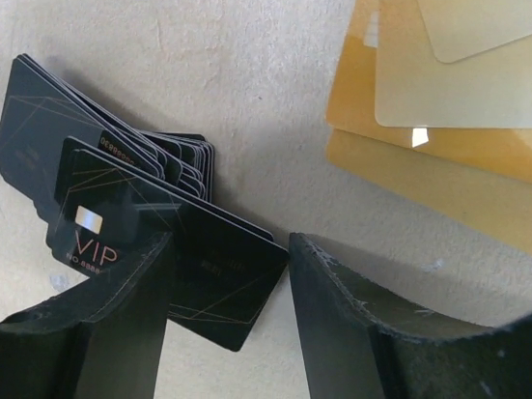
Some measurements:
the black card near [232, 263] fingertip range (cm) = 0.6
